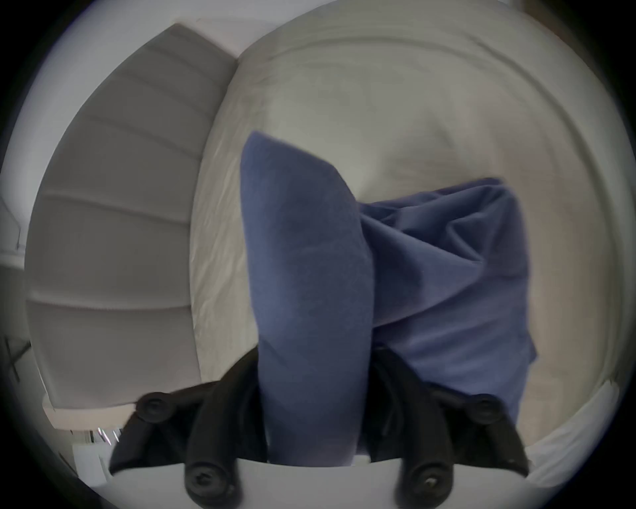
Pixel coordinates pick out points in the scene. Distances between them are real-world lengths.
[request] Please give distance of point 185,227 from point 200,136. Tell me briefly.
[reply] Straight-line distance, point 185,227 to point 200,136: 23.3 centimetres.
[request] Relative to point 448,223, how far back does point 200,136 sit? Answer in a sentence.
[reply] The depth of point 200,136 exceeds that of point 448,223 by 21.6 centimetres.
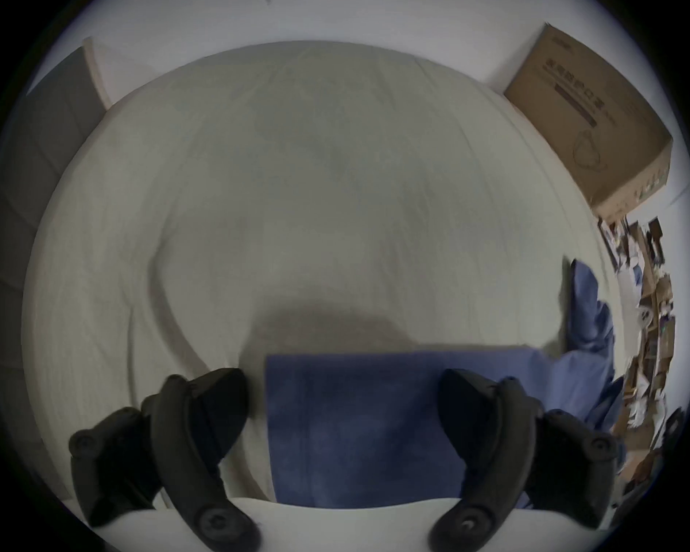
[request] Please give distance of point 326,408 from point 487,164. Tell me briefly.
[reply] Straight-line distance, point 326,408 to point 487,164: 25.9 centimetres.
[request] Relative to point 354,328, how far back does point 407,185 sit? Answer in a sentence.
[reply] The depth of point 407,185 exceeds that of point 354,328 by 3.5 centimetres.
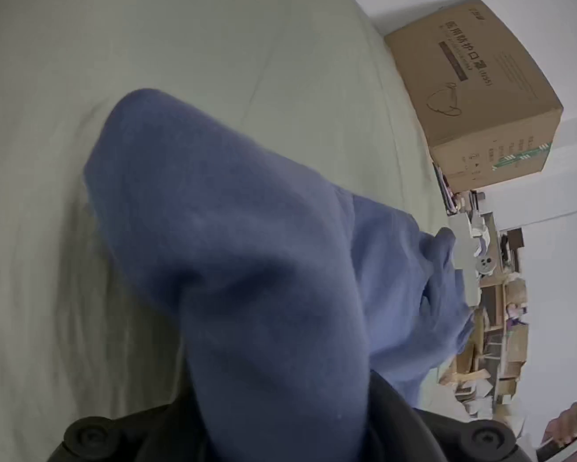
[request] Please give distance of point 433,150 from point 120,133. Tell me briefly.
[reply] Straight-line distance, point 433,150 to point 120,133: 83.8 centimetres.
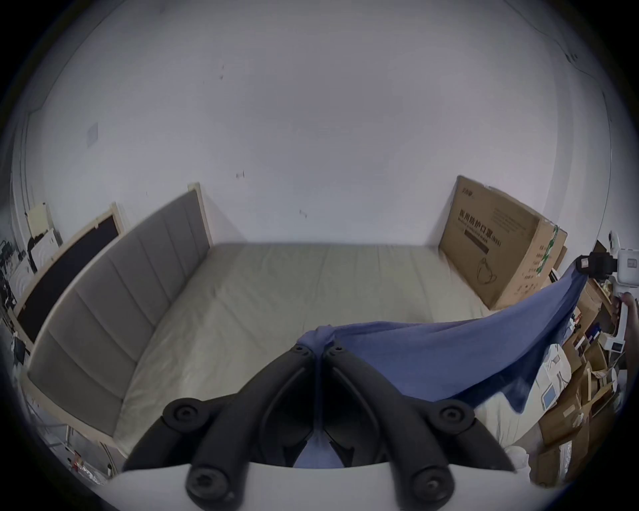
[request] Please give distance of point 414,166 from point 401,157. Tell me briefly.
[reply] Straight-line distance, point 414,166 to point 401,157: 9.2 centimetres.
